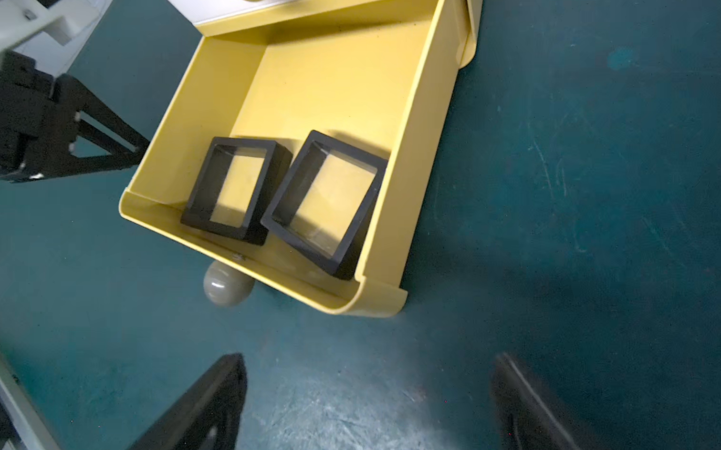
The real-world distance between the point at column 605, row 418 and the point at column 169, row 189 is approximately 29.2 centimetres.
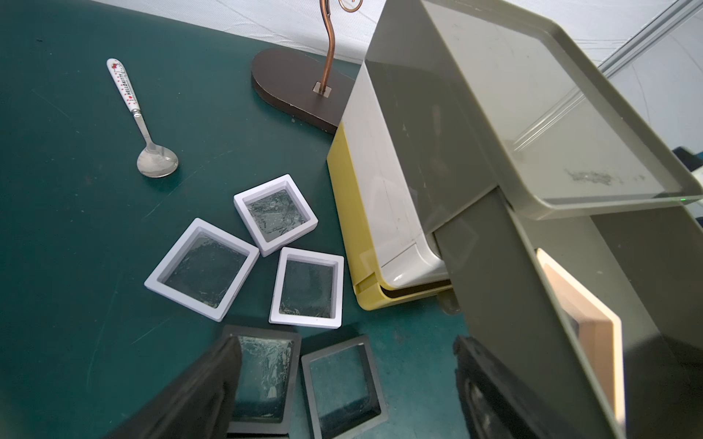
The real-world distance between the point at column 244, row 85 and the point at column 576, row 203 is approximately 39.0 centimetres.
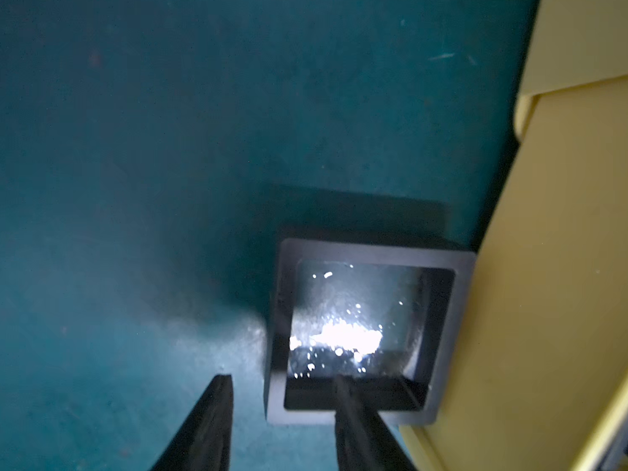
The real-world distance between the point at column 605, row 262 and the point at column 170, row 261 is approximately 12.9 centimetres.
